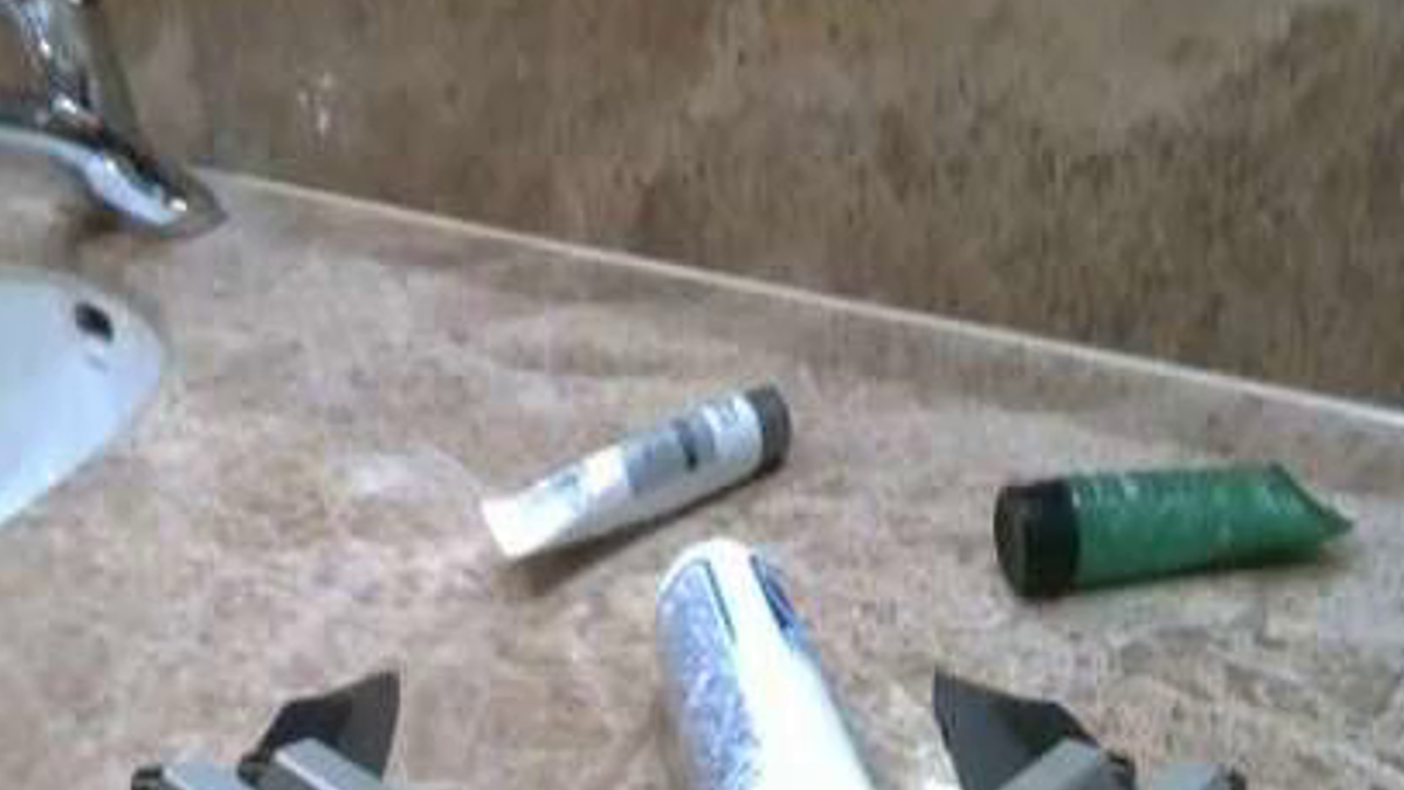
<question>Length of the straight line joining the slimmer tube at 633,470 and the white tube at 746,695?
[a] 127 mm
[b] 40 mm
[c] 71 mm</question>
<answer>[a]</answer>
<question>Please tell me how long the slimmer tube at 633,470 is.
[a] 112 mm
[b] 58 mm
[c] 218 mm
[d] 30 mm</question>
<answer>[a]</answer>
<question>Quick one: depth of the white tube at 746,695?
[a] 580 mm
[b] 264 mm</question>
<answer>[b]</answer>
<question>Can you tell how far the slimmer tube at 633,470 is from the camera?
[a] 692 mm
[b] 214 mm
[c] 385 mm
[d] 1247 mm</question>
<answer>[c]</answer>
